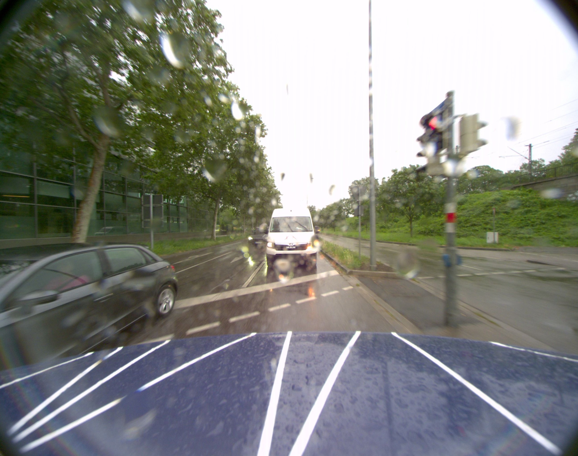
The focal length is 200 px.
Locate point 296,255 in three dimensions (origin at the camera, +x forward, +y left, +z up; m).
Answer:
(7.65, -0.25, -0.95)

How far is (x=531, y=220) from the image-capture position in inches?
744

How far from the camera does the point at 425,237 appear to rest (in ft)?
77.5

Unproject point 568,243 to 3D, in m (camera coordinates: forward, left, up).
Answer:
(14.75, -20.25, -0.98)

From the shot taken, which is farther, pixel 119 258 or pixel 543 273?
pixel 543 273

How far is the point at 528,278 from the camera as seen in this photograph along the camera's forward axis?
6616 millimetres

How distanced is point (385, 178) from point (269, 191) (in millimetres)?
20720

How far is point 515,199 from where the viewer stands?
22381mm

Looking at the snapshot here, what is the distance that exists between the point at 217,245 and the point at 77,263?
1852cm

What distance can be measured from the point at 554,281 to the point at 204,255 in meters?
15.9

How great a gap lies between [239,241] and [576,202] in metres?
35.5

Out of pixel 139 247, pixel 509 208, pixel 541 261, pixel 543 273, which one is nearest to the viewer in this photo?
pixel 543 273

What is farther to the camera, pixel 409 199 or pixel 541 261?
pixel 409 199

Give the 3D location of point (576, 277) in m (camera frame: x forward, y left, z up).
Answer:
(6.82, -9.64, -1.57)

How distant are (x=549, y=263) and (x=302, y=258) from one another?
12.1 metres

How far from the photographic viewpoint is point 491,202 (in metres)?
23.3

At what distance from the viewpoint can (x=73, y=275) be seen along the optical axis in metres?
2.49

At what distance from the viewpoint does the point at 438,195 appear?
20.5m

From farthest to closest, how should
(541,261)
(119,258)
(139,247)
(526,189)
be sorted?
(526,189), (139,247), (541,261), (119,258)

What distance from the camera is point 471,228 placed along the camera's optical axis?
21.9 meters

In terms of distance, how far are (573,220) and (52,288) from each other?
105 ft

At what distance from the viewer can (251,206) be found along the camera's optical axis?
38.8 m
